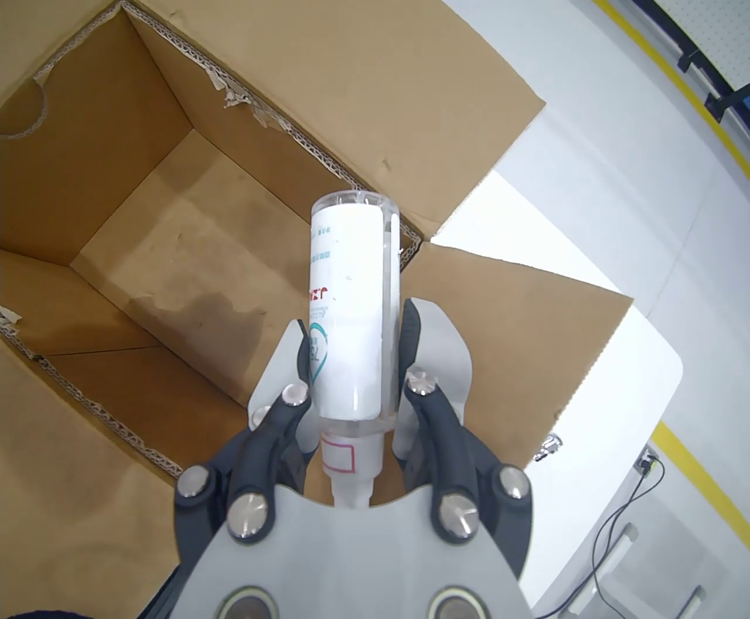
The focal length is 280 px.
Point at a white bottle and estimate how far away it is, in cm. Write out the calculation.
Location: (355, 241)
Opposite edges: (310, 347), (397, 349)
Span in pixels = √((397 − 310)² + (349 − 347)²) = 87 px
Real span ≈ 3.2 cm
Distance from the camera = focal length × real span ÷ span in pixels = 280 × 3.2 ÷ 87 = 10.3 cm
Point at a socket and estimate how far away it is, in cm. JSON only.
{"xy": [649, 454], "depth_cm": 108.0}
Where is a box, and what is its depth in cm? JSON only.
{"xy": [167, 157], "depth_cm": 32.5}
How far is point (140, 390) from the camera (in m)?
0.23
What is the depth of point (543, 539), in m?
0.37
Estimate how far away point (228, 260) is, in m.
0.33
